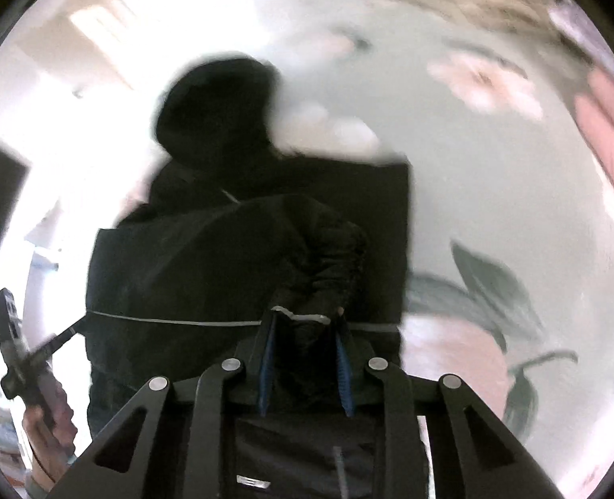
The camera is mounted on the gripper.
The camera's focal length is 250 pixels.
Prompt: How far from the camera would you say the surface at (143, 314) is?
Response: Somewhere near 0.209 metres.

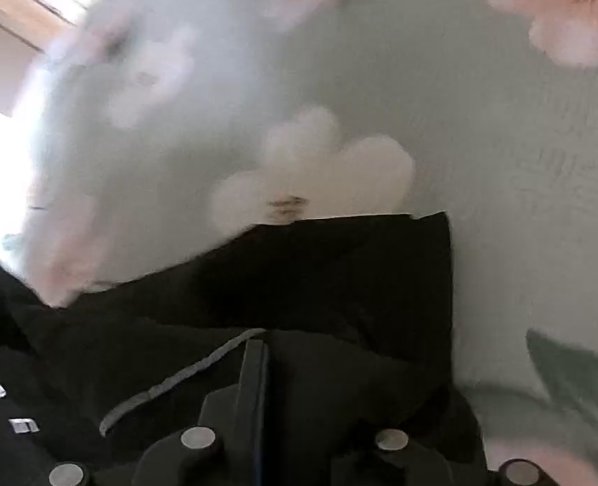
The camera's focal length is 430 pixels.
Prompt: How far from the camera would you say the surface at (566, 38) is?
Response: Somewhere near 0.282 metres.

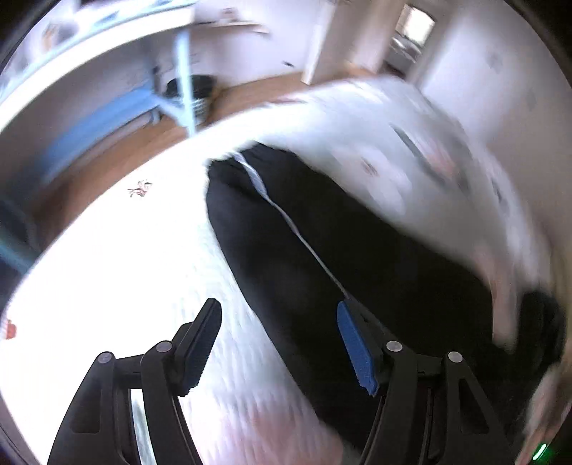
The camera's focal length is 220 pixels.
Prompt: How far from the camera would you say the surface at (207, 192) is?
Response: Somewhere near 0.215 metres.

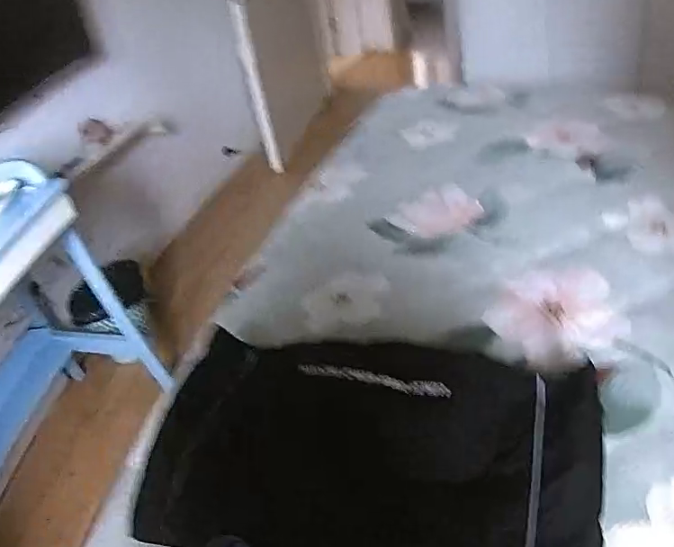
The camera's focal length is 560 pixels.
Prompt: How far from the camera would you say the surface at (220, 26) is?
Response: Somewhere near 2.350 metres.

